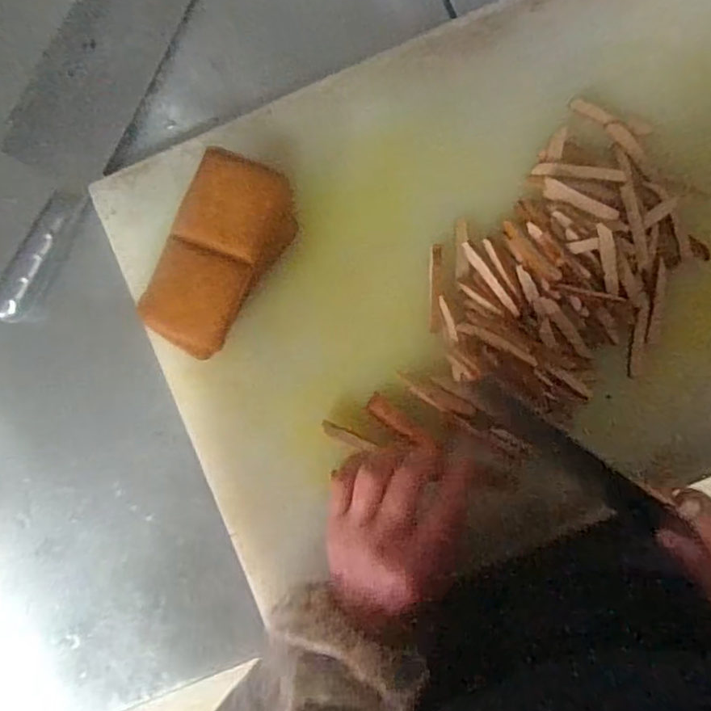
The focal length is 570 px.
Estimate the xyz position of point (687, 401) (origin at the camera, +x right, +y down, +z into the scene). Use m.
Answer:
(0.232, 0.030, 0.415)

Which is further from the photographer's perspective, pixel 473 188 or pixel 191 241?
pixel 473 188

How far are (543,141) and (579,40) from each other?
0.266 feet

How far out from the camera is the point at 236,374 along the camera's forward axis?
42.8 centimetres

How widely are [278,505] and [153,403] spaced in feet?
0.429

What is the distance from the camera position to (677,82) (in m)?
0.398

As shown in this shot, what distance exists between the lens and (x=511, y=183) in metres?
0.407

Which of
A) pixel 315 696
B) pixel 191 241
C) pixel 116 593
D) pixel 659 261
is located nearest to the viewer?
pixel 315 696

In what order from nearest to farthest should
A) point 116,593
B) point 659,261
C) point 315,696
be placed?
point 315,696 < point 659,261 < point 116,593

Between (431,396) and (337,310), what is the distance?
92 mm

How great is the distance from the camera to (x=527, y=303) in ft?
1.302

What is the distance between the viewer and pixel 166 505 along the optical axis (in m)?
0.476

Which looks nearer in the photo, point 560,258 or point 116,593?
point 560,258

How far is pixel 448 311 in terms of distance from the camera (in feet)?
1.350

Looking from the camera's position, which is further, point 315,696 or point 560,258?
point 560,258

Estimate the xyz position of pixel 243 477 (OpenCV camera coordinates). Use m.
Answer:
(-0.083, 0.087, 0.438)

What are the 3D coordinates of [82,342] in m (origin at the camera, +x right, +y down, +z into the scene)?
(-0.216, -0.012, 0.450)

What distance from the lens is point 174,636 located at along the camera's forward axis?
0.476 m

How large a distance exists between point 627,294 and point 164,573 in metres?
0.404

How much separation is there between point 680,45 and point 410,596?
1.368ft

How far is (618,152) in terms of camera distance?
395 millimetres

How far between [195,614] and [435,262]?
332mm

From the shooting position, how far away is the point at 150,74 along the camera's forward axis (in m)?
0.429
